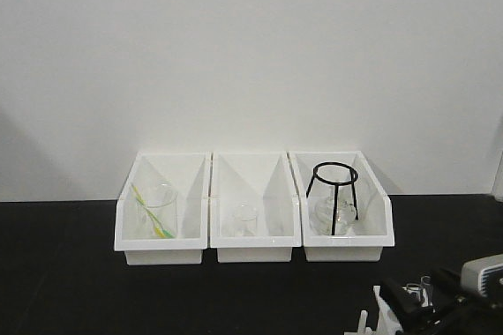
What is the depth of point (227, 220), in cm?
87.9
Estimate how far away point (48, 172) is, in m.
0.924
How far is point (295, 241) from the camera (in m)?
0.730
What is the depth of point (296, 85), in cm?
85.8
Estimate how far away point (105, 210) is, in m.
0.923
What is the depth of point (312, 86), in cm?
85.7
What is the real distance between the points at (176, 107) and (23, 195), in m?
0.394
